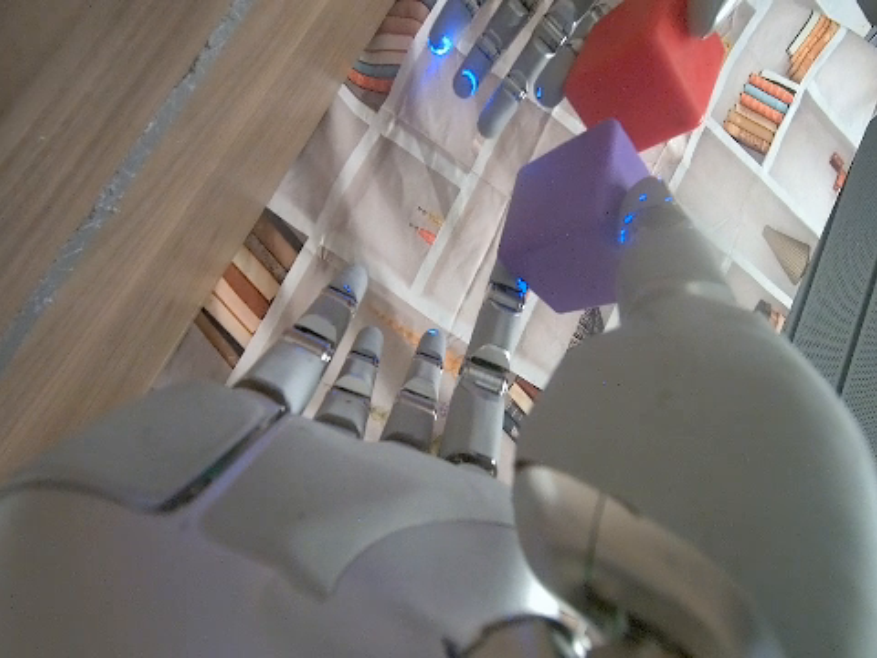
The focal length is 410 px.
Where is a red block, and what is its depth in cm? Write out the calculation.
Pixel: (647, 68)
Opposite edges: (569, 75), (718, 75)
Size in pixels = 718 - 569 = 149 px
Actual size ≈ 5.5 cm
Depth = focal length * actual size / size in pixels = 410 * 5.5 / 149 = 15.1 cm
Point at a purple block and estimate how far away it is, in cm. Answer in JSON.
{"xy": [585, 209], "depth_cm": 11.9}
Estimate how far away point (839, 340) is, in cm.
132.8
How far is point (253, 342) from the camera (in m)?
0.505
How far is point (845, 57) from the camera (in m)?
0.732
